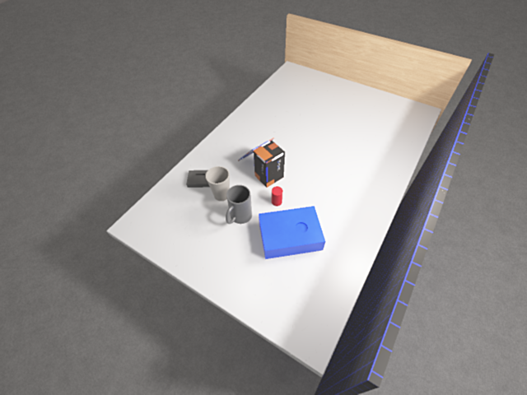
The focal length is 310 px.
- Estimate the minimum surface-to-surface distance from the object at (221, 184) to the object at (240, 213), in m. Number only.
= 0.033
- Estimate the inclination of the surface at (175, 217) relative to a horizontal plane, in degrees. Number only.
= 0
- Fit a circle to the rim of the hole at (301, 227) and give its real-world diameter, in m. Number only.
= 0.037
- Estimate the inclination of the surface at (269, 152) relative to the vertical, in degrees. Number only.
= 90
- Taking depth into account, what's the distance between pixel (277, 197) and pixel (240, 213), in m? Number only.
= 0.129
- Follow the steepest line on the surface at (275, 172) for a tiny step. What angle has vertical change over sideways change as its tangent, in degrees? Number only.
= 90
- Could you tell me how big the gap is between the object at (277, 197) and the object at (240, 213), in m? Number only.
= 0.072
